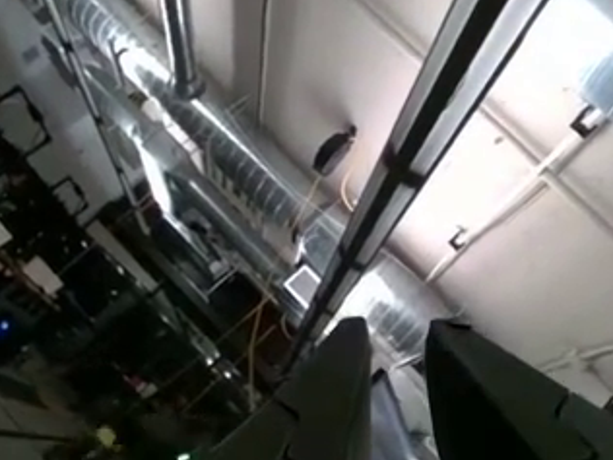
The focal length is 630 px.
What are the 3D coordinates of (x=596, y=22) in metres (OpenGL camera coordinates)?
(0.791, 0.565, -1.665)

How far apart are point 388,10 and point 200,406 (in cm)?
344.5

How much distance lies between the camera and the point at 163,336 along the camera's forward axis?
505.8 cm

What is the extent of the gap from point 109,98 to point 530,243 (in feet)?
10.696

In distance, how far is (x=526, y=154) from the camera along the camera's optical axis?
2.773m

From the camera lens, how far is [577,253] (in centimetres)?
295.5

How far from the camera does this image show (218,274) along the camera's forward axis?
5156 millimetres

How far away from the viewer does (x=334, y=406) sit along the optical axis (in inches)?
2.85

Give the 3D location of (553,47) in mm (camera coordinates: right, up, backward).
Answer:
(726, 534, -1801)

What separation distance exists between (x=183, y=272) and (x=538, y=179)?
3173 millimetres

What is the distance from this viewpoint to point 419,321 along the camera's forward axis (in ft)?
13.162

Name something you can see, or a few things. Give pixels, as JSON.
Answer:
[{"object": "ceiling", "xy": [544, 268]}]

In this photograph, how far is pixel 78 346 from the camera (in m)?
4.895

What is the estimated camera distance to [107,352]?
4.936 m
